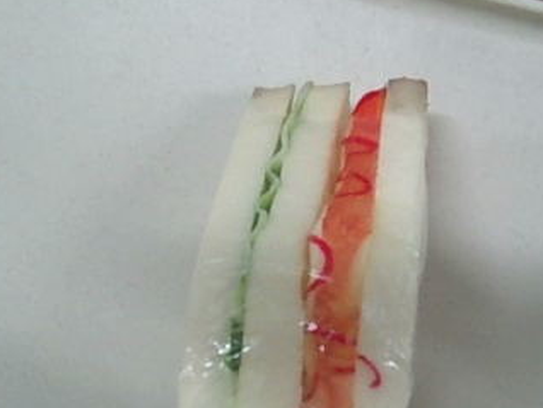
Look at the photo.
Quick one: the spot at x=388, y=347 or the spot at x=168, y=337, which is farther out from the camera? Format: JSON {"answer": "spot at x=168, y=337"}
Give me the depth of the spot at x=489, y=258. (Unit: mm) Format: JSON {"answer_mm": 209}
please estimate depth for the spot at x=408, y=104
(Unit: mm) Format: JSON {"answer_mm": 174}
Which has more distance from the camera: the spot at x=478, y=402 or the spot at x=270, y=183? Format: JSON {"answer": "spot at x=478, y=402"}
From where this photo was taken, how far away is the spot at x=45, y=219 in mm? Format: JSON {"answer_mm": 233}
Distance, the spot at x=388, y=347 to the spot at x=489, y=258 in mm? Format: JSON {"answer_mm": 91}
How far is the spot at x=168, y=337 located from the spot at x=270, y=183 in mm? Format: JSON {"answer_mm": 91}
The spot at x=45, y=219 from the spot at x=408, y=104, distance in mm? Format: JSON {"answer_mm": 130}
